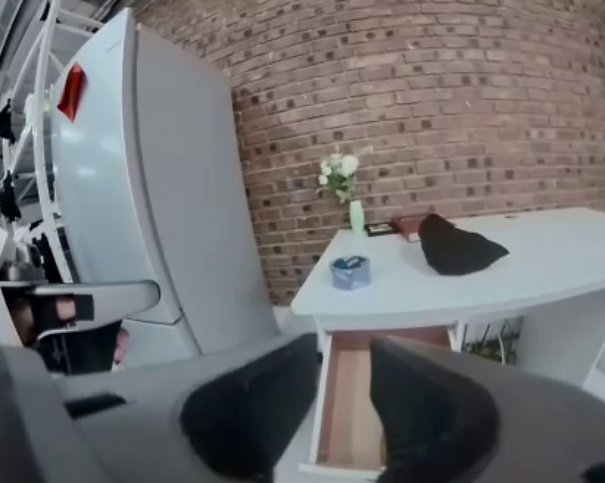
Looking through the camera, the spot at (195, 281) is about 66.1 cm away.
The camera is separated from the spot at (552, 208) by 63.9 cm.
Between the spot at (259, 228) and the spot at (518, 276), the greater distance from the camera belongs to the spot at (259, 228).
The estimated depth of the spot at (249, 156) from the camera is 99.0 cm.
The distance from the spot at (195, 281) to the spot at (518, 276) is 83.5 cm.
The distance between the lens and the spot at (240, 343) is 82.9 cm.
In this image, the depth of the spot at (480, 346) is roughly 86.8 cm.
